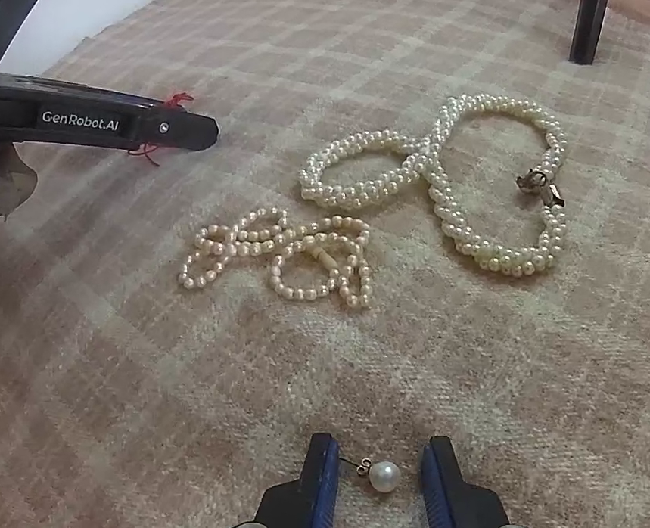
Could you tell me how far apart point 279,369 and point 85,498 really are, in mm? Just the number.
80

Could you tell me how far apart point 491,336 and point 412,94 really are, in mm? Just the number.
143

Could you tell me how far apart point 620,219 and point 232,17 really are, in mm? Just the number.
349

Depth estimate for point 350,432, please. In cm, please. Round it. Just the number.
12

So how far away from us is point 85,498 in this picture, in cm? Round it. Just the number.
12

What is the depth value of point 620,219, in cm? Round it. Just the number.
15

